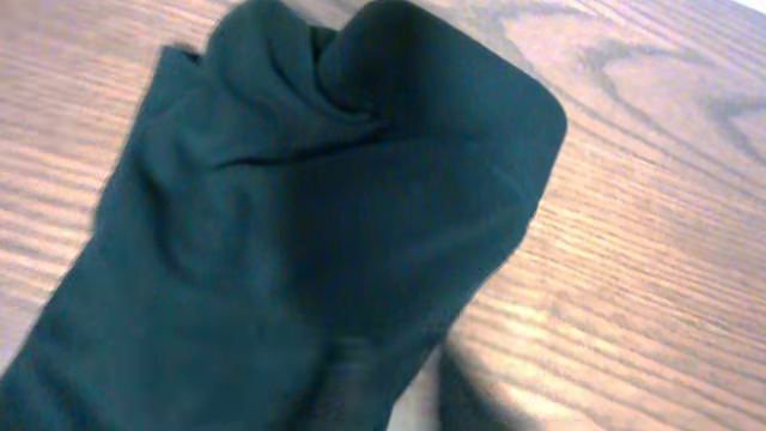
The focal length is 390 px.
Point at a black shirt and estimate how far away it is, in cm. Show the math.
Position in the image: (312, 241)
Opposite edges: (114, 171), (446, 334)
Span in pixels = √((446 − 114)² + (334 − 171)²) = 370 px
Physical span ≈ 20.7 cm
Distance = focal length × physical span / span in pixels = 390 × 20.7 / 370 = 21.8 cm
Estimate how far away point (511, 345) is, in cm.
24.2
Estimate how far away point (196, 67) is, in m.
0.22
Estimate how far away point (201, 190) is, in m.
0.21
